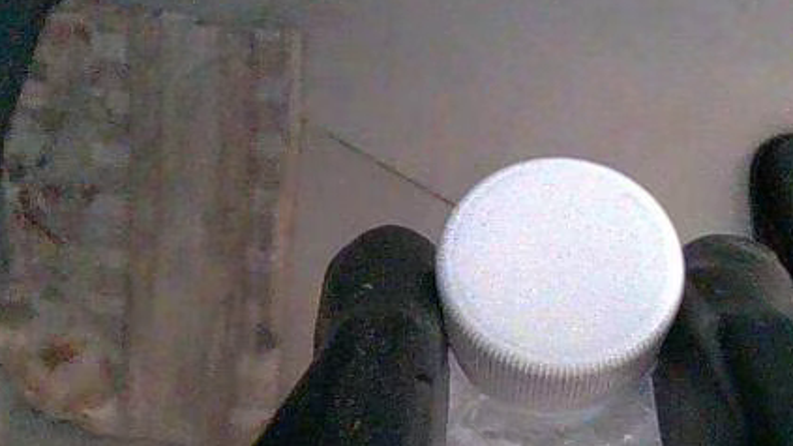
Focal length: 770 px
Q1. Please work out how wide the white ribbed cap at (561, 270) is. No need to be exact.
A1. 3 centimeters or so.

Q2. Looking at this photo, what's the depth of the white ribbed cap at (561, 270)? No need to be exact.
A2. Somewhere near 9 centimeters.

